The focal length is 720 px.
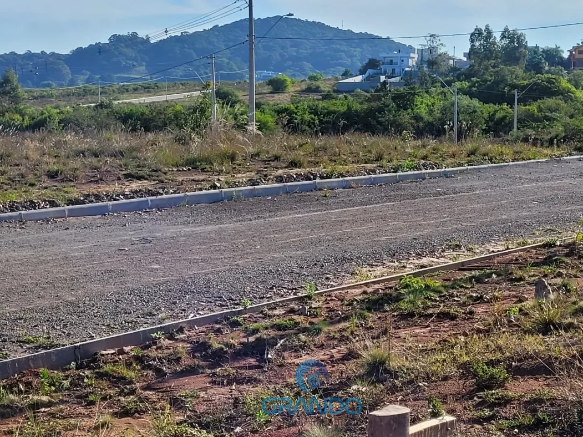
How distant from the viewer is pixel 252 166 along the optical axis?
51.0 ft

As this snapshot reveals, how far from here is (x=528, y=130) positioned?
28.5m

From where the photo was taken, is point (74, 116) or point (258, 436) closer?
point (258, 436)

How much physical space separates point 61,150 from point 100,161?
141cm

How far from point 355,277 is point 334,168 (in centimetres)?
789

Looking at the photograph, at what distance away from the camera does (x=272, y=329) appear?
580 cm

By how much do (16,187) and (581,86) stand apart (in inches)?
2287

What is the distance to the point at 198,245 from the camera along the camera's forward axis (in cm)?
894

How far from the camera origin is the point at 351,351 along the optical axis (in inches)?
202

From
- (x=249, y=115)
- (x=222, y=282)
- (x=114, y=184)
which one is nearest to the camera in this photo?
(x=222, y=282)

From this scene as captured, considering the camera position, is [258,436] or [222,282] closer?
[258,436]

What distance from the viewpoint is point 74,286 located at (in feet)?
23.3

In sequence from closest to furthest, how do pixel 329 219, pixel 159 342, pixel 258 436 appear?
1. pixel 258 436
2. pixel 159 342
3. pixel 329 219

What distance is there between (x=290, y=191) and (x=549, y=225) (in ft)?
16.4

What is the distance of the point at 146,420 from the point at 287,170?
1114 centimetres

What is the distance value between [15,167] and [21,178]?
1040mm

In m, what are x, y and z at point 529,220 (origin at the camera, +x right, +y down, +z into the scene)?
(3.47, 0.04, 10.47)

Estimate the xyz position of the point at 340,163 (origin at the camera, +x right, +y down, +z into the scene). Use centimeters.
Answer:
(110, -124, 1623)

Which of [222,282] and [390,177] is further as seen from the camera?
[390,177]

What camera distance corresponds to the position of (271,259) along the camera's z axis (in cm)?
820

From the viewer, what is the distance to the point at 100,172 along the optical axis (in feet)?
45.1

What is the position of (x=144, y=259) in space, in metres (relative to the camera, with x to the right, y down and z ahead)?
(-1.66, 0.46, 8.23)

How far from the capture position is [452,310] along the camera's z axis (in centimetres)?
611
